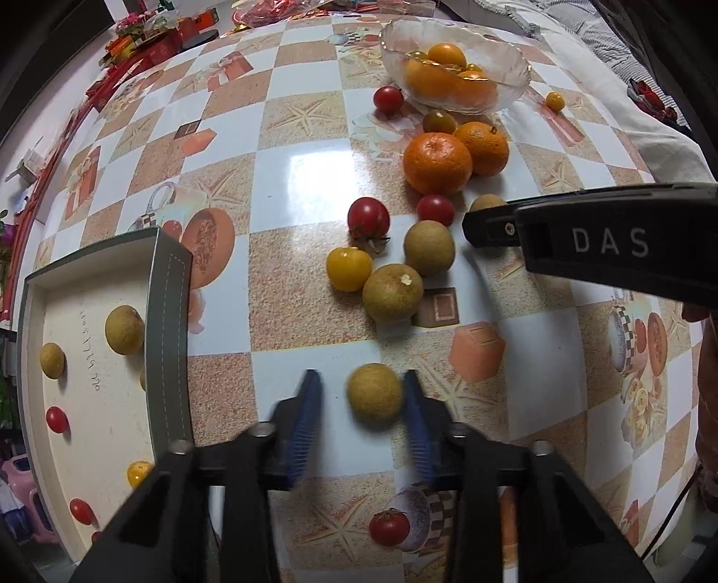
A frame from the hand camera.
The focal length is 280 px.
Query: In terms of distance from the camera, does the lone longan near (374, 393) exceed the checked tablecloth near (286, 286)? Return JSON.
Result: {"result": false}
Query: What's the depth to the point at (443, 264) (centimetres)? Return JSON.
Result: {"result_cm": 12.3}
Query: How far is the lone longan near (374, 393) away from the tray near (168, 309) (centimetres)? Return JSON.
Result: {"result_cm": 10.8}
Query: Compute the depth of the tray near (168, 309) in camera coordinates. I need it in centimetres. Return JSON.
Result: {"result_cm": 11.5}
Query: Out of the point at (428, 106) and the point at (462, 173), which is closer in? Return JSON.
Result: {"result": "point at (462, 173)"}
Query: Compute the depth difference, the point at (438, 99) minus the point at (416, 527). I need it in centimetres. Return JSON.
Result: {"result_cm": 4.0}
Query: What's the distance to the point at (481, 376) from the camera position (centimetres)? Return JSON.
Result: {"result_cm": 12.8}
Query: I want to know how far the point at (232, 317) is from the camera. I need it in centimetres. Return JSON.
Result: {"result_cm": 13.4}
